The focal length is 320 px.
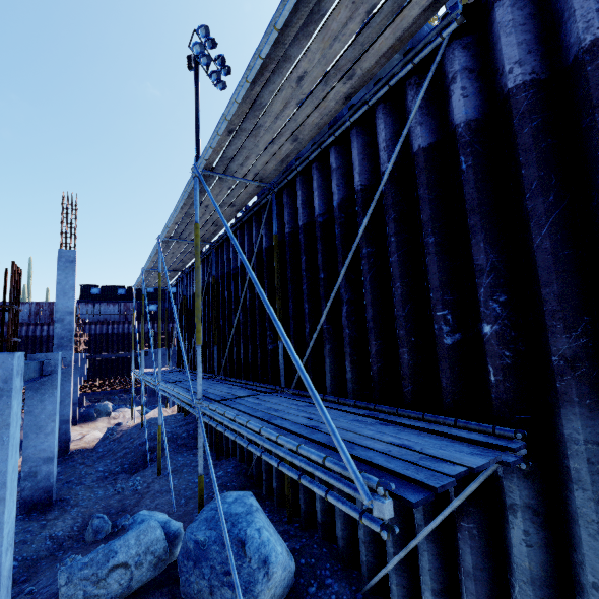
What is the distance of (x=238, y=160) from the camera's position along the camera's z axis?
549cm

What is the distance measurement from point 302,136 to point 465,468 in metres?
4.66

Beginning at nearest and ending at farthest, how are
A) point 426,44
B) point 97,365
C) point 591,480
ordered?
point 591,480
point 426,44
point 97,365

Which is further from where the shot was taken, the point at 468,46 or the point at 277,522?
the point at 277,522

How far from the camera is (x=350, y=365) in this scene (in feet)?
14.8

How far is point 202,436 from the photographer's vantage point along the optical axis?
468 centimetres

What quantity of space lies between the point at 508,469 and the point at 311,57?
451 centimetres

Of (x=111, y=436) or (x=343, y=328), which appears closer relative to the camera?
(x=343, y=328)

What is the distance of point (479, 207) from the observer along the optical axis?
3.02 meters

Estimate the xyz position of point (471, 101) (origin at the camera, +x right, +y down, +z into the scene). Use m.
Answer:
(1.67, -1.92, 3.14)

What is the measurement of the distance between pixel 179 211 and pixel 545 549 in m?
7.79

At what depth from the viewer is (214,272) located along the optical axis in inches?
380

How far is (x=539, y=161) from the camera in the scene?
262cm

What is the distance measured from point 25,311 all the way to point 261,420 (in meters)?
39.8

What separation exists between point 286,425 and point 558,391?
2.38m

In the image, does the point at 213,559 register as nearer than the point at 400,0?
No

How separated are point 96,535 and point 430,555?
5.93m

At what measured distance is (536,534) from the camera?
2647 mm

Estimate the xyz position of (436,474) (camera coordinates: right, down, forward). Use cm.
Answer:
(83, 107, 200)

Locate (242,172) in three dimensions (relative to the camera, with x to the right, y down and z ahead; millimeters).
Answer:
(-1044, -2307, 5854)

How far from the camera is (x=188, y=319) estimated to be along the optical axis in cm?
1311

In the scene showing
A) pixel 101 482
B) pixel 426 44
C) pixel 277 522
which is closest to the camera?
pixel 426 44

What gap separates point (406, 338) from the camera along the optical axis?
3716 mm
